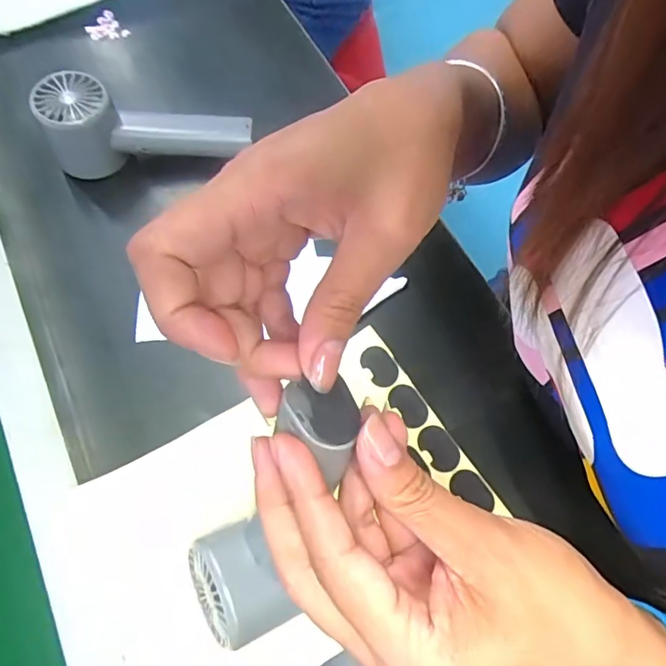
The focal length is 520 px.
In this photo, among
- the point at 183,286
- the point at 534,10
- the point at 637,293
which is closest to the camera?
the point at 183,286

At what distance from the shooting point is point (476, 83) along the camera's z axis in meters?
0.263

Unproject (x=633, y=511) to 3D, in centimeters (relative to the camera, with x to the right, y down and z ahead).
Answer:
(11.4, 6.8, 19.6)

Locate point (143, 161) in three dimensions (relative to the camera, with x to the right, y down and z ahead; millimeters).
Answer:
(-150, -136, 409)

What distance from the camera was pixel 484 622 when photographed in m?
0.150

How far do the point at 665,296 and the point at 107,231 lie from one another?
0.384m

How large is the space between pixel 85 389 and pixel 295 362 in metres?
0.240

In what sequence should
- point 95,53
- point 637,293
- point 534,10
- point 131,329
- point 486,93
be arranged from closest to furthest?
point 637,293 → point 486,93 → point 534,10 → point 131,329 → point 95,53

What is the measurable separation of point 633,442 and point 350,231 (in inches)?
5.25

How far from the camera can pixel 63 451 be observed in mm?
326

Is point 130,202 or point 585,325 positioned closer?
point 585,325

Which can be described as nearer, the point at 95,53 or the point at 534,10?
the point at 534,10

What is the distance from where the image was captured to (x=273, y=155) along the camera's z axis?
15.0cm

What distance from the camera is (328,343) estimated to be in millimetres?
171

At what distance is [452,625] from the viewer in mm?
150

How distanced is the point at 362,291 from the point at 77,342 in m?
0.282

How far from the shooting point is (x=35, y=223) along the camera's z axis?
401 millimetres

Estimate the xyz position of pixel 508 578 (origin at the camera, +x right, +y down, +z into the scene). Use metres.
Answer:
(0.053, 0.074, 0.156)

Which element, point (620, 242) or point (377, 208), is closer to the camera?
point (377, 208)

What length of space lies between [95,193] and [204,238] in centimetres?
32.3

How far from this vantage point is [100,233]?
41.2cm

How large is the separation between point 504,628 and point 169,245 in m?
0.146

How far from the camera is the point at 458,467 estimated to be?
315 millimetres
